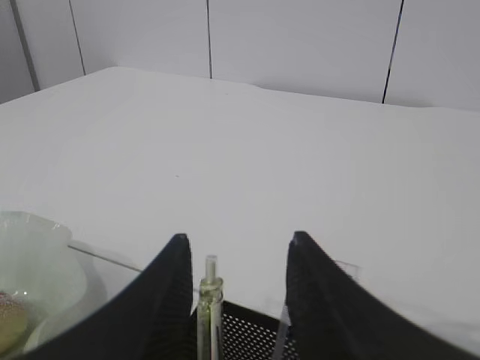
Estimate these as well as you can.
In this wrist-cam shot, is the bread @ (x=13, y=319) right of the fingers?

No

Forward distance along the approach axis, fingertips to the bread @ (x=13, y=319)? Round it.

Roughly 10 cm

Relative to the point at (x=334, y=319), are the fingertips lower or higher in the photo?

Higher

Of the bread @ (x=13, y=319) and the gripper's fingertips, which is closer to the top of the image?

The gripper's fingertips

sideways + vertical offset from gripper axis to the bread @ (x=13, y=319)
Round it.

16 cm to the left; 13 cm down

